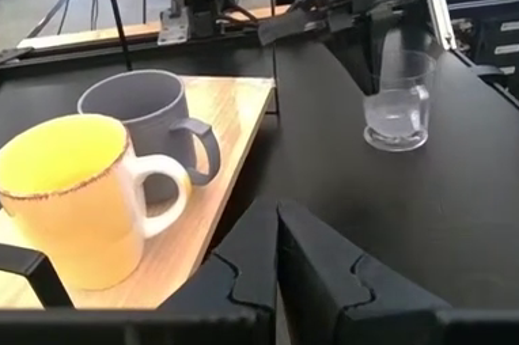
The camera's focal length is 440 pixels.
Q1. Relative distance to fingertips: is the blue-grey mug at column 140, row 97 or the orange mug at column 86, row 193 closer?
A1. the orange mug

